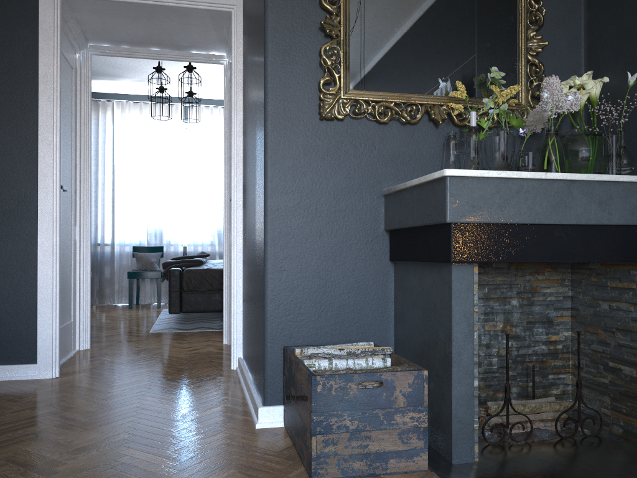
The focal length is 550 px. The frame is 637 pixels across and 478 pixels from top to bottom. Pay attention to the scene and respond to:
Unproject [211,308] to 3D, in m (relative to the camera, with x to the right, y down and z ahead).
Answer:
(-0.97, 0.55, 5.01)

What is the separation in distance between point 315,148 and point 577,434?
4.99 feet

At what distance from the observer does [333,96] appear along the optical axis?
7.52ft

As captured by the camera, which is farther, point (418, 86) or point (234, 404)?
point (234, 404)

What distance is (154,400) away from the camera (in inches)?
103

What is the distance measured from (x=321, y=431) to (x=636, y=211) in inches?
52.0

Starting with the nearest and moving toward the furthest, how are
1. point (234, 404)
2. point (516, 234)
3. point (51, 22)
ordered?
point (516, 234) < point (234, 404) < point (51, 22)

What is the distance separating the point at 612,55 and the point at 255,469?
7.35ft

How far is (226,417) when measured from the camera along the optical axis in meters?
2.35

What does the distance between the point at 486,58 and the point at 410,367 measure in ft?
4.76

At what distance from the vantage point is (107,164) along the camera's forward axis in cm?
754

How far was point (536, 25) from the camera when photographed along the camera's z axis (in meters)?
2.49

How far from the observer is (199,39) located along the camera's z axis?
3.95 metres

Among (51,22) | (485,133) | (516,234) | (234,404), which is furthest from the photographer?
(51,22)

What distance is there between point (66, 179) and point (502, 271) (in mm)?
2838

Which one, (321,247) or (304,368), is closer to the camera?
(304,368)

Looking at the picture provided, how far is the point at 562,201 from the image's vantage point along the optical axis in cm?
186

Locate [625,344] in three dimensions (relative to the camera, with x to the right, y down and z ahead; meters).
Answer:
(1.22, 0.38, 2.18)

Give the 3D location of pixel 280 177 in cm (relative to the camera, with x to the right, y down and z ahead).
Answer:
(-16, -29, 227)

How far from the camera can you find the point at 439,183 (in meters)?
1.83

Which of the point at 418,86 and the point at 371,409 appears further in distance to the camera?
the point at 418,86

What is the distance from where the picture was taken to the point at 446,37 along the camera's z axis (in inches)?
94.9

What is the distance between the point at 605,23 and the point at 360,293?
5.32 ft
